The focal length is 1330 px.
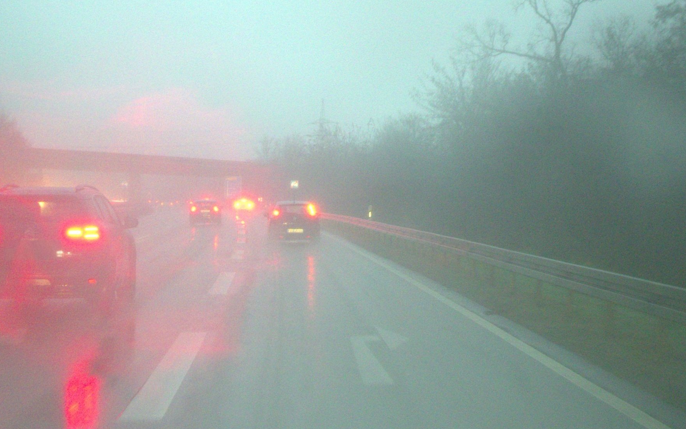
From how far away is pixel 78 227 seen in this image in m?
15.3

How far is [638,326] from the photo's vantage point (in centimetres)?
1685

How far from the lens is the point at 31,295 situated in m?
15.2

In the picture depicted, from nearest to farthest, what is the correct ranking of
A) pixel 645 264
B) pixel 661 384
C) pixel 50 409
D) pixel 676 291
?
1. pixel 661 384
2. pixel 50 409
3. pixel 676 291
4. pixel 645 264

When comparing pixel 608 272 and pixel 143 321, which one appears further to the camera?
pixel 608 272

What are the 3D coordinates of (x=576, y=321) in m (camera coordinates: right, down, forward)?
(2.84, 1.30, 16.22)

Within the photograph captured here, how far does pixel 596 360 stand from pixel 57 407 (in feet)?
20.4

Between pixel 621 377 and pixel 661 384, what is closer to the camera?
pixel 661 384

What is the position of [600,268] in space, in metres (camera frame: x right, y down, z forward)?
(7.81, 1.64, 40.27)

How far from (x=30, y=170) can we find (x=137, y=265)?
5.33ft

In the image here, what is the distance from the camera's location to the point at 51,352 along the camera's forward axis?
1516 centimetres

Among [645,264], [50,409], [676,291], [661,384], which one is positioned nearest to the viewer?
[661,384]

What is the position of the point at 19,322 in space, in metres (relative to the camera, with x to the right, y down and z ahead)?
(-3.73, 1.23, 15.27)

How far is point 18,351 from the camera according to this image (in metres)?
15.1

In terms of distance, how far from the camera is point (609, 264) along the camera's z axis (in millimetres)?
40328

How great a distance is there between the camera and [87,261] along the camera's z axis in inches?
602

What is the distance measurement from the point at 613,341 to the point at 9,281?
22.2ft

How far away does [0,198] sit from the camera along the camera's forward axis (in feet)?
49.5

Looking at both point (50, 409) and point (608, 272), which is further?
point (608, 272)

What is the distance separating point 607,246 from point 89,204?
94.4 ft

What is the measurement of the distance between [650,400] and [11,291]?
25.7 feet

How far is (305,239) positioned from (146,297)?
26303mm

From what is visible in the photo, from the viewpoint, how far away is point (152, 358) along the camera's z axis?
15.3m
